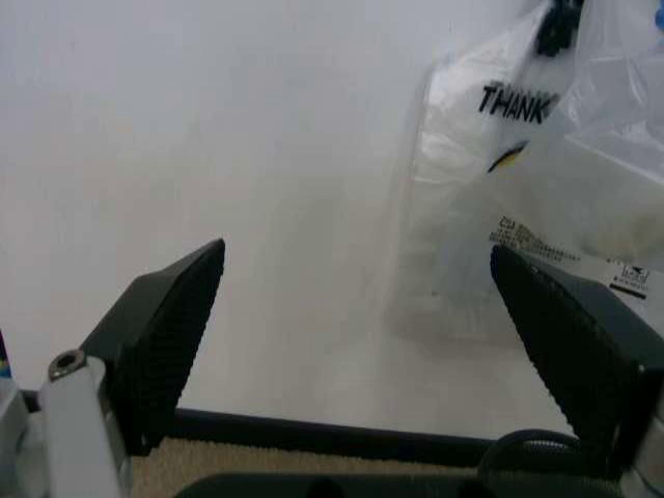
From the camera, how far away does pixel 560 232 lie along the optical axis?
0.470 meters

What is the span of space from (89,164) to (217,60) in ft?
0.727

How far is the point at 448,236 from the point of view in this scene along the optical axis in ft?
1.530

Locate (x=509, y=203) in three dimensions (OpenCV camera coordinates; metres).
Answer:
(0.241, -0.048, 0.450)

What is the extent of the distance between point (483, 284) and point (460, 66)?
0.742ft

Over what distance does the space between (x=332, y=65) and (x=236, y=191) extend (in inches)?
7.35

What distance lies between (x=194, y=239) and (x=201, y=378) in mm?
190

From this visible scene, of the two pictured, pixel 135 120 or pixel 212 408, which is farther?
pixel 212 408

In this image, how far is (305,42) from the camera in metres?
0.427

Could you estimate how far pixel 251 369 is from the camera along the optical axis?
57.1 cm

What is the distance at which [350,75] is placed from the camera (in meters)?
0.437

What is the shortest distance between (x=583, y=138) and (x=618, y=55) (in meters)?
0.084

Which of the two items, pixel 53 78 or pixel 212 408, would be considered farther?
pixel 212 408

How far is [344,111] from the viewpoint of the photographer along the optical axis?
0.450m

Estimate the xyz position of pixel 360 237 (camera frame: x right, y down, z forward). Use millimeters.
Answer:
(45, -16, 499)

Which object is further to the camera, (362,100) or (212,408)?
(212,408)

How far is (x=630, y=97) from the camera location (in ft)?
1.421

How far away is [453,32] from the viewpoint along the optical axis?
421 mm

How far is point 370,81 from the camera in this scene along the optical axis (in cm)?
43.9

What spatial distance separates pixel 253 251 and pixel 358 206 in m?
0.165

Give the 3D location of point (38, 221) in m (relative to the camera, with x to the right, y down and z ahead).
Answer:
(-0.439, -0.034, 0.503)
